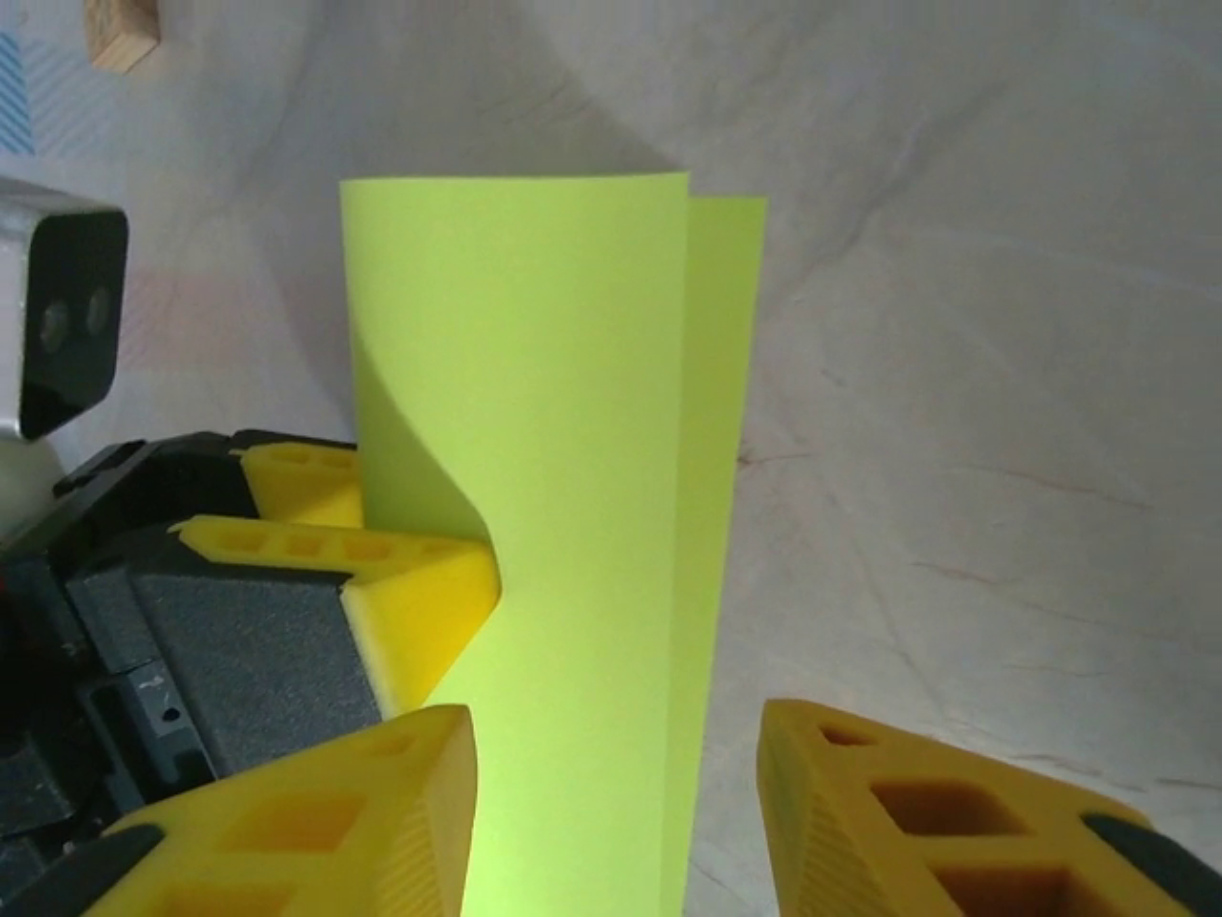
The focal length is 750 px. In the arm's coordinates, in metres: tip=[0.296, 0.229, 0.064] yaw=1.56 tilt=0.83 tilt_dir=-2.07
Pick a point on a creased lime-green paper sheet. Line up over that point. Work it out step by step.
Creased lime-green paper sheet: pixel (554, 325)
Going straight down, the gripper lands at: (827, 635)
Gap right in the picture ≈ -0.049 m
Gap up in the picture ≈ 0.055 m
Picture right, in the arm's axes = (cos(yaw), sin(yaw)) = (cos(1.56), sin(1.56)) = (0.011, 1.000)
Picture up, in the arm's axes = (-sin(yaw), cos(yaw)) = (-1.000, 0.011)
Move = gap right · picture right + gap up · picture up = -0.049 · (0.011, 1.000) + 0.055 · (-1.000, 0.011) = (-0.056, -0.048) m
Target = tip + move = (0.296, 0.229) + (-0.056, -0.048) = (0.240, 0.181) m
Distance to move = √((-0.056)² + (-0.048)²) = 0.074 m
Already lined up (within 0.02 m)? 0.074 ≥ 0.02, so no
